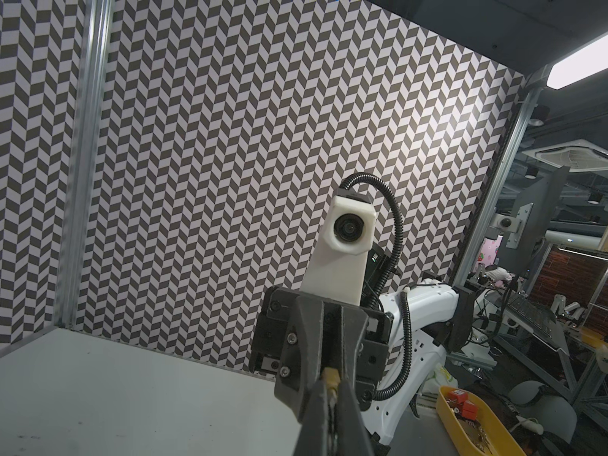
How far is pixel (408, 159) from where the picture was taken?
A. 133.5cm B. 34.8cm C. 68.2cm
C

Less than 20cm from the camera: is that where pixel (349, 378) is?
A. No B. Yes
B

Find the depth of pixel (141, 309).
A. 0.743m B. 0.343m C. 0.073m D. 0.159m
A

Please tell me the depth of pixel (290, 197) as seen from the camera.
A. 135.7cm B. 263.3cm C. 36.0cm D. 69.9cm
D

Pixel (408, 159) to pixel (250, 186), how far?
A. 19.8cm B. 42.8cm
B

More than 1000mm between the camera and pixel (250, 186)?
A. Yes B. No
B

